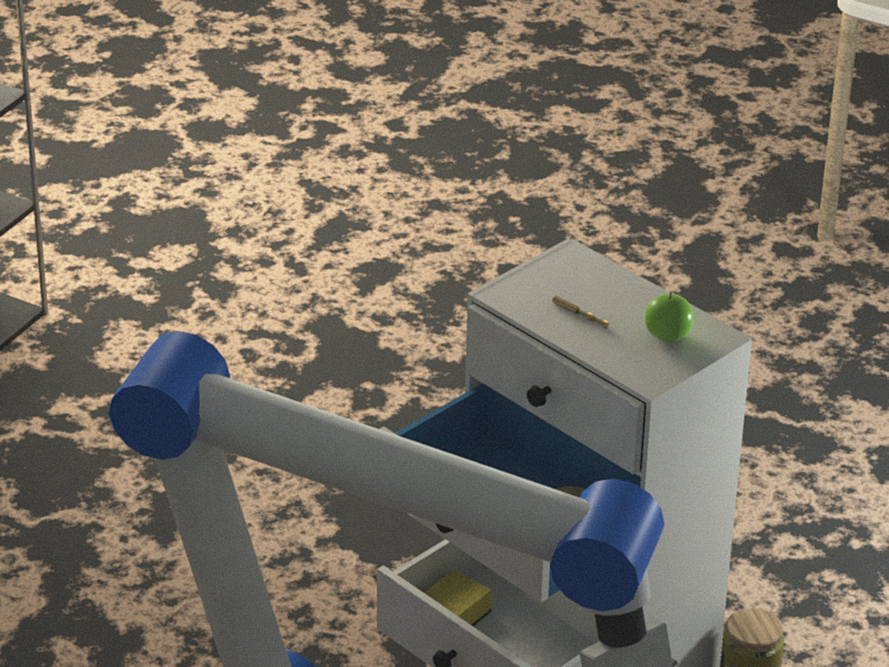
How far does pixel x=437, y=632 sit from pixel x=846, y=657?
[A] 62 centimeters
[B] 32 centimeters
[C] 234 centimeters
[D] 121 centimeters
A
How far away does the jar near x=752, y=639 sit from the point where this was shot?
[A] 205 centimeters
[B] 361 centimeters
B
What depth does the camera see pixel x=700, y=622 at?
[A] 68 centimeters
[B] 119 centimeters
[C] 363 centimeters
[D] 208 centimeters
C
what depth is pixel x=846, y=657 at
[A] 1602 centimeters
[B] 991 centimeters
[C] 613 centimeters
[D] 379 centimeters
D
